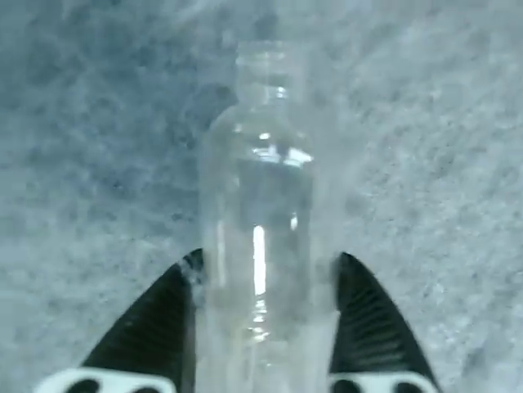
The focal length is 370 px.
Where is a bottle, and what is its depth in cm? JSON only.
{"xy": [257, 159], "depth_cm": 10.2}
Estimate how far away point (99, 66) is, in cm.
10.1
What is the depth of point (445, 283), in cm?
12.7
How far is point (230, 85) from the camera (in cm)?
10.3
